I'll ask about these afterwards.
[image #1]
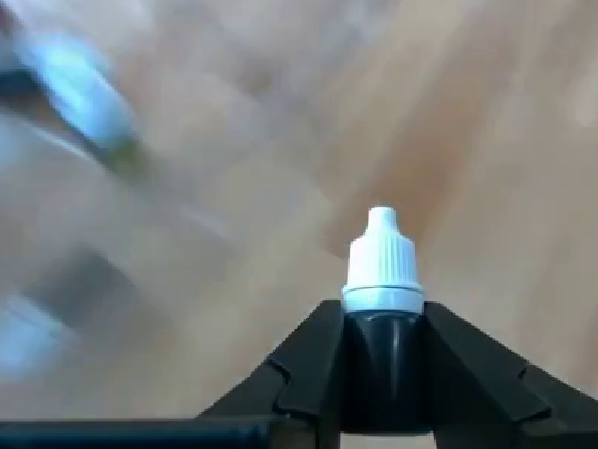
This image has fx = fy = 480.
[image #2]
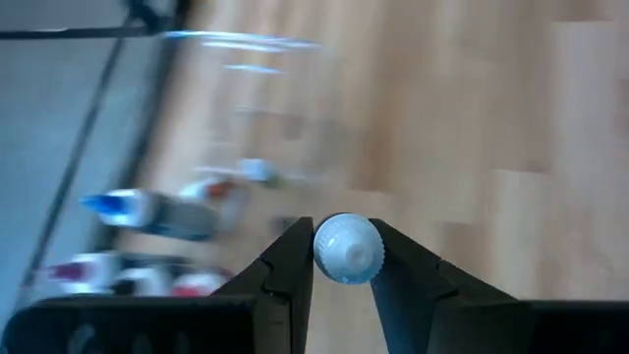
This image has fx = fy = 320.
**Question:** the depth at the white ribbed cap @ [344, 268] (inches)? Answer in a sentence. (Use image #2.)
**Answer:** The depth of the white ribbed cap @ [344, 268] is 3.1 inches.

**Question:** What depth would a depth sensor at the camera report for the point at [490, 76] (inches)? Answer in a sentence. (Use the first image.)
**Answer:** The distance between the lens and the point at [490, 76] is 8.5 inches.

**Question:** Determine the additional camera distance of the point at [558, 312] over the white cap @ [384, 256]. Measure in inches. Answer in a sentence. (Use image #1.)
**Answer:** Depth-wise, the point at [558, 312] exceeds the white cap @ [384, 256] by 2.9 inches.

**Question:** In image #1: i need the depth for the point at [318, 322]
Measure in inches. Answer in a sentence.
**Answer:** The camera is separated from the point at [318, 322] by 3.6 inches.

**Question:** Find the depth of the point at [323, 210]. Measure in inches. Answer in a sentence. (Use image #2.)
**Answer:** Seen from the camera, the point at [323, 210] lies at a depth of 11.5 inches.

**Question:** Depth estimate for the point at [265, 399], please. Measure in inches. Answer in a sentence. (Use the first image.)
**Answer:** The camera sees the point at [265, 399] at a depth of 2.5 inches.

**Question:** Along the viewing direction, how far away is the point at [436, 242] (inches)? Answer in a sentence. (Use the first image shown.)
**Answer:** The distance from the camera to the point at [436, 242] comes out to 7.2 inches.

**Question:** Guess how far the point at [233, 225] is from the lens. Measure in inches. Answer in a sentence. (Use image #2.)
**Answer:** The z-distance from the camera to the point at [233, 225] is 12.2 inches.

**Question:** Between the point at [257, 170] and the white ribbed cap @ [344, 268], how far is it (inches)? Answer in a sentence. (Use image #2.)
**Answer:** Measured point to point, the white ribbed cap @ [344, 268] and the point at [257, 170] are 9.8 inches apart.

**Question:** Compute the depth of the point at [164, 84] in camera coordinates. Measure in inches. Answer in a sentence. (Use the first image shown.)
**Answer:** Looking through the camera, the point at [164, 84] is about 8.0 inches away.

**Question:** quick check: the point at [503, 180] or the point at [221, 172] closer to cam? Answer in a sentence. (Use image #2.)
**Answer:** In the depth comparison of the point at [503, 180] and the point at [221, 172], the closer one is the point at [503, 180].

